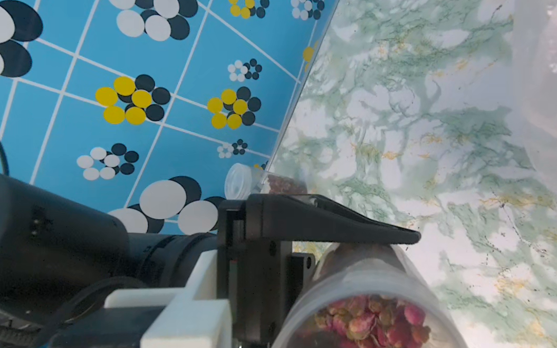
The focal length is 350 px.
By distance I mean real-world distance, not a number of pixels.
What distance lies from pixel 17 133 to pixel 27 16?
15.1cm

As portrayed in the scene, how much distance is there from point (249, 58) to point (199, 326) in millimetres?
620

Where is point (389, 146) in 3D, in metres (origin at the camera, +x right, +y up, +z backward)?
(0.154, 0.036, -0.462)

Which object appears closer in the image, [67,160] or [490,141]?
[490,141]

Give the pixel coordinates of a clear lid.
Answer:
(239, 181)

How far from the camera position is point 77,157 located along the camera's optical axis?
64.0 centimetres

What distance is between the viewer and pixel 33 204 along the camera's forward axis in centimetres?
18.7

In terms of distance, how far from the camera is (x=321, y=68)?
0.62 metres

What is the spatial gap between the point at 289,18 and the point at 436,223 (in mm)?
471

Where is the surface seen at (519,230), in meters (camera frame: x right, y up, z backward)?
(0.240, -0.052, -0.307)

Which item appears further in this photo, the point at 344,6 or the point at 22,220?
the point at 344,6

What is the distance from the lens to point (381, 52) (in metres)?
0.51

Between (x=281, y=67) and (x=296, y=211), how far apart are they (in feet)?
1.91

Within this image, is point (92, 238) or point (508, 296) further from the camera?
point (508, 296)

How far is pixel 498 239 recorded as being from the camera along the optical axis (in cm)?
32.2

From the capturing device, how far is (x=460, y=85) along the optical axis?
396 millimetres

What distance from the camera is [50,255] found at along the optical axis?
18.9 cm

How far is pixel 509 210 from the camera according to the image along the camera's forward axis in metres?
0.32
